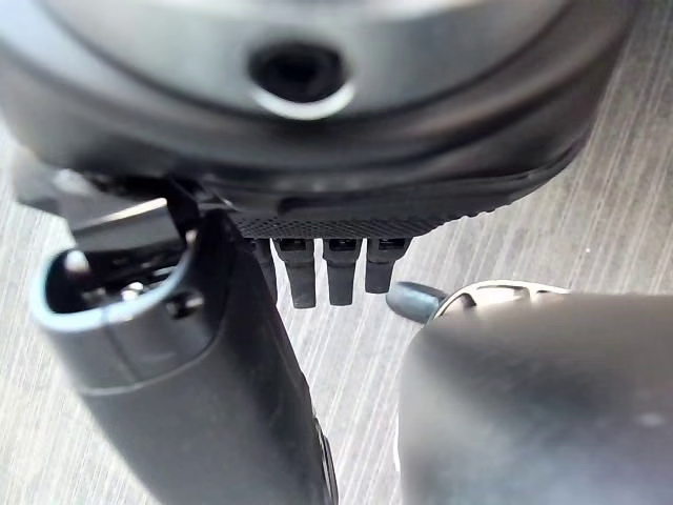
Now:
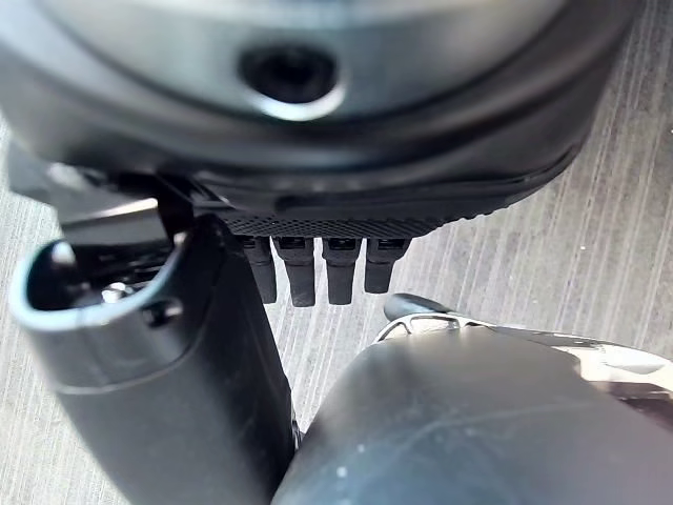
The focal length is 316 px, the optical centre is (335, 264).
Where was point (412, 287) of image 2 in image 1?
[415, 277]
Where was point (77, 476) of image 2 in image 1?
[66, 439]
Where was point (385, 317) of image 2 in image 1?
[386, 304]
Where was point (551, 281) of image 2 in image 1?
[553, 280]
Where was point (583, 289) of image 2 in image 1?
[583, 291]
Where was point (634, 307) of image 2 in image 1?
hidden
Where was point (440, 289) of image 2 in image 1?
[442, 281]
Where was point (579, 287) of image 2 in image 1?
[580, 289]
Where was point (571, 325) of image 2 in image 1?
hidden
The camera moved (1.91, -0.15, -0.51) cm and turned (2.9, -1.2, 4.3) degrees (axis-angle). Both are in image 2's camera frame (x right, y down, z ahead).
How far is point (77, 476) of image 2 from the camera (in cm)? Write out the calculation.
Same point in image 1: (66, 439)
Lens distortion: small
Corrected for the turn = (66, 439) rotated by (-2.9, 1.2, -4.3) degrees = (84, 477)
Shift in x = 84 - 77 = 7 px, too small to triangulate
Depth by eye ≈ 64.9 cm
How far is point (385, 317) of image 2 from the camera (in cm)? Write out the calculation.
Same point in image 1: (386, 304)
Lens distortion: small
Corrected for the turn = (386, 304) rotated by (-2.9, 1.2, -4.3) degrees = (397, 316)
Shift in x = 397 - 385 = 12 px
Pixels from centre = 397 - 335 = 62 px
Depth = (focal length · move right - pixels from centre · move ahead) / shift = (316 · 1.91 - 62 · (-0.51)) / 12 = (603.56 - (-31.62)) / 12 = 635.18 / 12 = 52.9 cm
